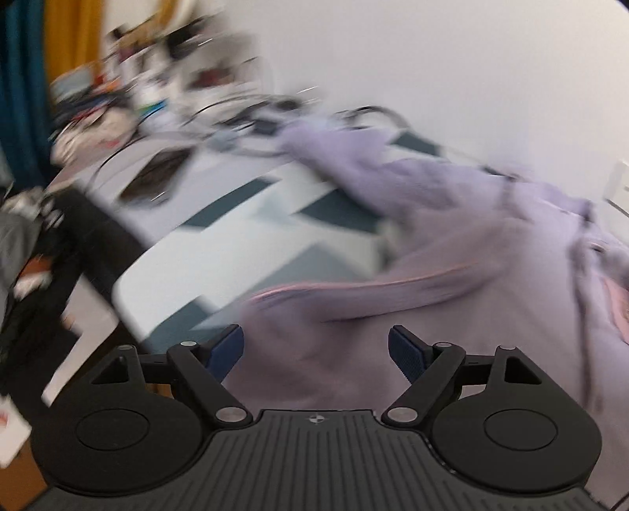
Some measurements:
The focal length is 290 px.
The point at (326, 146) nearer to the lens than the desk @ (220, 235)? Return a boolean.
False

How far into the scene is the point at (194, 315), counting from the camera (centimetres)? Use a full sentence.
The camera is separated from the point at (194, 315) by 24.3 cm.

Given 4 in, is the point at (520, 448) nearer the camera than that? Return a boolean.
True

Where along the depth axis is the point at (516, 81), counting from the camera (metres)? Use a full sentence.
The camera is separated from the point at (516, 81) by 0.377 m.

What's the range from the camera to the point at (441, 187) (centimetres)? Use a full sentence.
The estimated depth of the point at (441, 187) from the camera is 37.6 cm.

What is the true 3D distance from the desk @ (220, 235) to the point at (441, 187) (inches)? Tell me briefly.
Straight-line distance, the desk @ (220, 235) to the point at (441, 187): 11.7 in.

